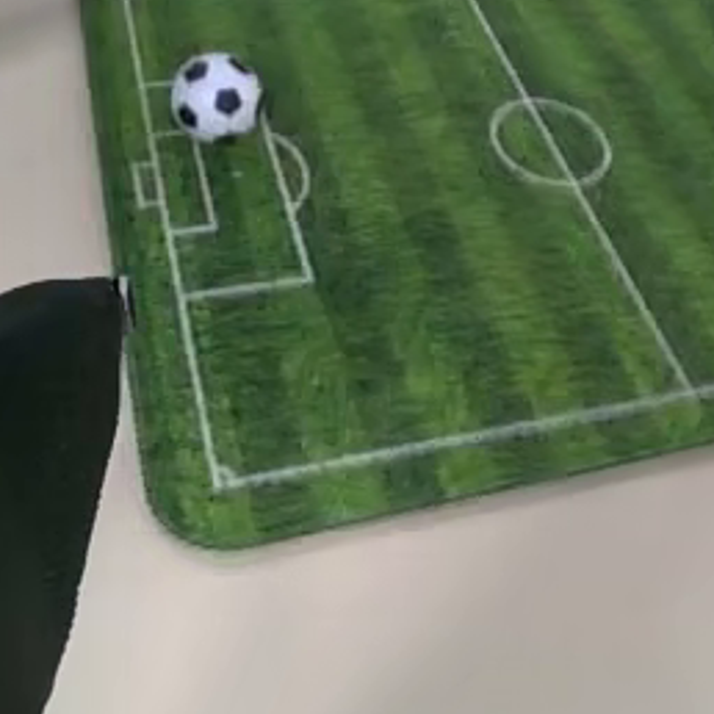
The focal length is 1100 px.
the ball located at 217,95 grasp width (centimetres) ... 2
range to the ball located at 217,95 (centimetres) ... 27
